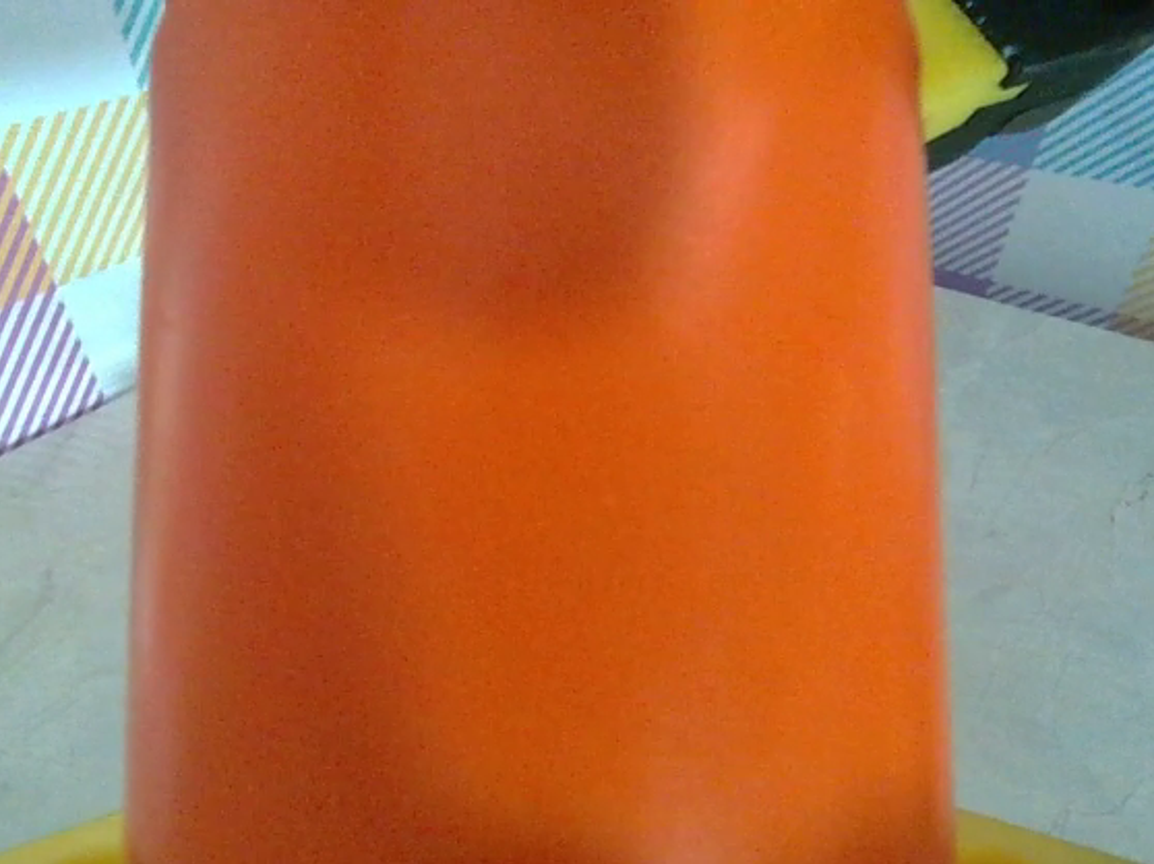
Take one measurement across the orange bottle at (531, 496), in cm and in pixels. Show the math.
True span ≈ 5.8 cm
Edges: (137, 496), (937, 496)
Span in pixels = 937 − 137 = 800 px
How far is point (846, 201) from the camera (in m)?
0.05
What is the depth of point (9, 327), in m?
0.46
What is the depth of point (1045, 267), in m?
0.61
